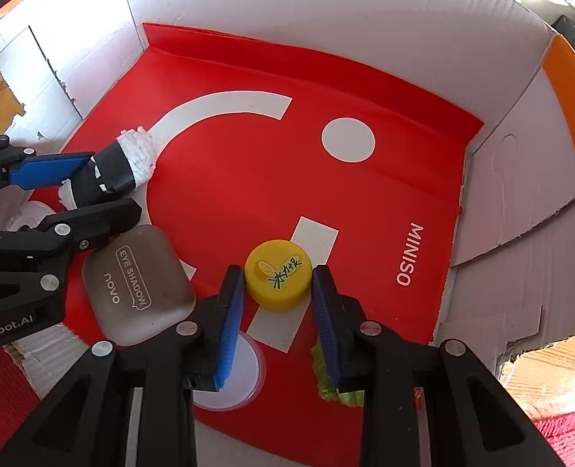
Quick one: depth of the round white lid @ (244, 373), in millimetres?
=> 109
Quick one: depth of the yellow cap @ (278, 275), in millimetres?
=> 119
Quick one: depth of the spot at pixel (458, 387), in millimetres?
=> 52
Quick one: depth of the grey eye shadow case @ (138, 286), in millimetres?
=> 116
Quick one: depth of the spot at pixel (163, 291), in millimetres?
=> 118
Quick one: depth of the spot at pixel (373, 11), in millimetres?
=> 119
Estimate how far the grey eye shadow case @ (138, 286) lies from the round white lid @ (244, 373) in the physical scene. (in millimetres)
=> 61
